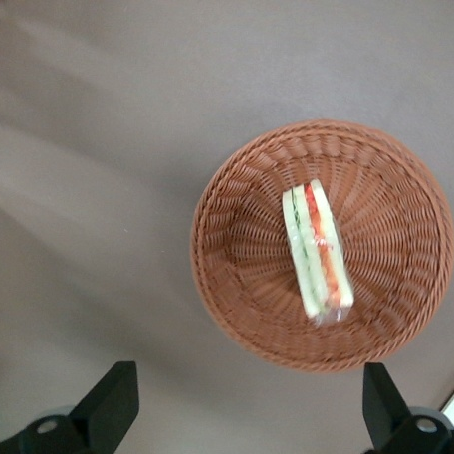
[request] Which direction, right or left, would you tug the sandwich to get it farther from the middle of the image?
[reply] Right.
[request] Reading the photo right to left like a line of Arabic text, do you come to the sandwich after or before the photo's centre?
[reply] Before.
